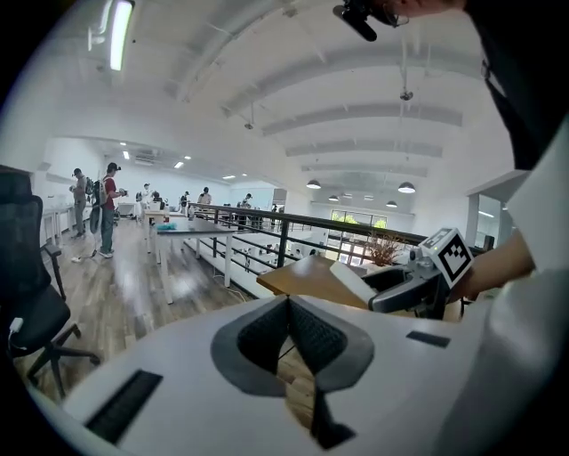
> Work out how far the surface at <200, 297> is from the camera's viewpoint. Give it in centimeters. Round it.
126
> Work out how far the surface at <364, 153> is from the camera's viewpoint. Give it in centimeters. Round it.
385
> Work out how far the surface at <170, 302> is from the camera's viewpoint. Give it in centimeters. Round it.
101
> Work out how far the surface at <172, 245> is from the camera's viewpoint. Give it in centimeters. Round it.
255
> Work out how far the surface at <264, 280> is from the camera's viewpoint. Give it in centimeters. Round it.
54
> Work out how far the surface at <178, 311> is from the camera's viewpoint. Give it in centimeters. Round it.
96
